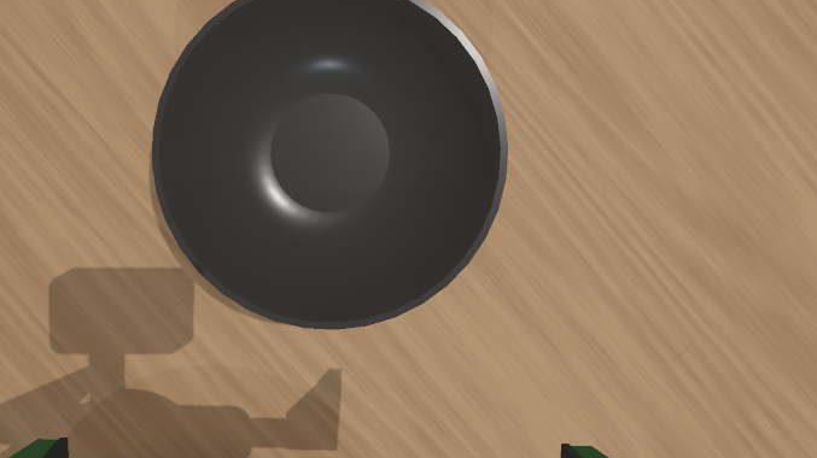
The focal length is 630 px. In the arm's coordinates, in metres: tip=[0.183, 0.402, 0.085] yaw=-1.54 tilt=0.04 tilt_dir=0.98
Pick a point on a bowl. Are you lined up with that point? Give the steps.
Bowl: pixel (330, 151)
Where the gripper would land: (327, 288)
Offset right in the picture ~ 0.001 m
Offset up in the picture ~ 0.061 m
Picture right, in the arm's axes = (cos(yaw), sin(yaw)) = (cos(-1.54), sin(-1.54)) = (0.031, -1.000)
Picture up, in the arm's axes = (-sin(yaw), cos(yaw)) = (1.000, 0.031)
Move = offset right * picture right + offset up * picture up = 0.001 * (0.031, -1.000) + 0.061 * (1.000, 0.031) = (0.061, 0.001) m
New position = tip + move = (0.183, 0.402) + (0.061, 0.001) = (0.244, 0.403) m
Distance to move = sqrt(0.061**2 + 0.001**2) = 0.061 m
Lined up (within 0.02 m)? 0.061 >= 0.02, so no
